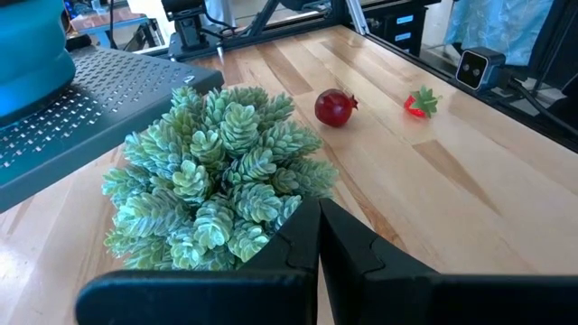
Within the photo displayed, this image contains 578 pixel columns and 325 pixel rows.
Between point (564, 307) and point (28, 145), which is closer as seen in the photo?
point (564, 307)

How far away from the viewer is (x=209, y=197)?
0.16m

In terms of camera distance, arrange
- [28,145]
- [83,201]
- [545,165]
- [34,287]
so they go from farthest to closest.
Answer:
1. [83,201]
2. [545,165]
3. [34,287]
4. [28,145]

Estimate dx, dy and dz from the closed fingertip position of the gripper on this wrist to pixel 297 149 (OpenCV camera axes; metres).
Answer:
(-0.006, -0.029, 0.064)

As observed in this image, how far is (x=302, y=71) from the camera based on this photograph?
580 mm

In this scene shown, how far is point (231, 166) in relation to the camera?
17.0 cm

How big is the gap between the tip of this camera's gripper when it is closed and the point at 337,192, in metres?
0.21

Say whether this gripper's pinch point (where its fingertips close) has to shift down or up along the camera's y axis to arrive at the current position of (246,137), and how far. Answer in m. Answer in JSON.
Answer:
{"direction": "up", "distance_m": 0.034}

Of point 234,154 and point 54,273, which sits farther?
point 54,273

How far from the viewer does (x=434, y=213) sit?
0.28 meters

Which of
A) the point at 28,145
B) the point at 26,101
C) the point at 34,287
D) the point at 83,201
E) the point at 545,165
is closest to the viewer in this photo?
the point at 28,145

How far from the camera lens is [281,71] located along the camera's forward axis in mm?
595

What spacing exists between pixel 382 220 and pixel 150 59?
0.27 meters

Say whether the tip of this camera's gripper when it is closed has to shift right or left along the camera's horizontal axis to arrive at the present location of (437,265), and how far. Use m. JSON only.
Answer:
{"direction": "right", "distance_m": 0.109}

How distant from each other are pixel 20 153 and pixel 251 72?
0.48m

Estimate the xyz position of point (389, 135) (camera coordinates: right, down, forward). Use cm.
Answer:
(12.8, -3.8, 37.8)

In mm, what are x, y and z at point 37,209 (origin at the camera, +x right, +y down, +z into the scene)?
(-317, 56, 362)

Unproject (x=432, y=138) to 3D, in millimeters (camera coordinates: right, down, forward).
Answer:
(175, -33, 361)

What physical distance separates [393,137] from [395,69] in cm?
21.4

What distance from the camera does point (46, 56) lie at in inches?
8.29

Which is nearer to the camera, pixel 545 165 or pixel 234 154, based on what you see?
pixel 234 154

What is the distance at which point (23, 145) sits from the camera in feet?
0.60

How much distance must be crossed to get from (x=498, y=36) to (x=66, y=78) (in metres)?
2.80

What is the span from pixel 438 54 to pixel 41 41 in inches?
136.79

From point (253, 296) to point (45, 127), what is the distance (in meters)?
0.24

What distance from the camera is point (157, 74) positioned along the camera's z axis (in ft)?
0.82

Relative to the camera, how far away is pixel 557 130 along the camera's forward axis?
0.34 meters
